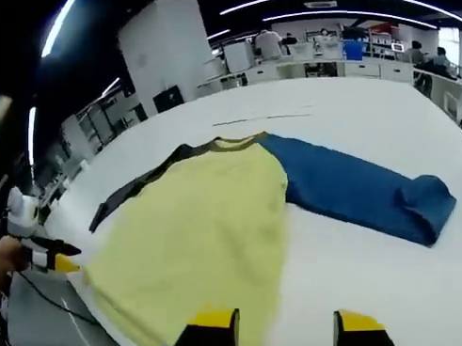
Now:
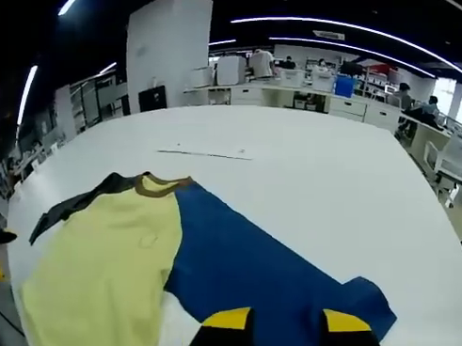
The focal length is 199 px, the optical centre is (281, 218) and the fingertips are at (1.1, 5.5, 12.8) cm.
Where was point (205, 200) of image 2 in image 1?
[288, 142]
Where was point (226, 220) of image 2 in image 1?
[313, 151]
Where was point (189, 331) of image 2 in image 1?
[316, 224]
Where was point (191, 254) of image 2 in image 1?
[297, 173]
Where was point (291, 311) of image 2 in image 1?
[385, 196]
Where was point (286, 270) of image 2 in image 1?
[372, 173]
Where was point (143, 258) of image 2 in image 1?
[251, 186]
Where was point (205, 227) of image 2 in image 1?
[299, 157]
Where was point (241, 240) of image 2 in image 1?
[332, 160]
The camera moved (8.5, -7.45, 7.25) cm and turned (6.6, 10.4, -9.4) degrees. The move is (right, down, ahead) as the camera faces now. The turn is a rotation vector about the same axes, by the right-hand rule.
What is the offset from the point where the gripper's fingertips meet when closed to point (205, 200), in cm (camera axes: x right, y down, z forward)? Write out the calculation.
In image 1: (288, 142)
Lens distortion: too large to triangulate
Estimated depth ~ 29.2 cm
Right of the camera ~ -11.9 cm
Down from the camera ~ -2.8 cm
Offset = (right, down, depth) - fingertips = (-11.9, -2.8, 29.2) - (1.1, 5.5, 12.8) = (-13.0, -8.3, 16.4) cm
If I closed now, would that point be between the fingertips? no
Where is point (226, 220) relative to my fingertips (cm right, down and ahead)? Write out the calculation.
In image 1: (313, 151)
Lens distortion: too large to triangulate
Estimated depth ~ 26.4 cm
Right of the camera ~ -7.6 cm
Down from the camera ~ 0.2 cm
Offset = (right, down, depth) - fingertips = (-7.6, 0.2, 26.4) - (1.1, 5.5, 12.8) = (-8.7, -5.3, 13.6) cm
If I closed now, would that point be between the fingertips? no
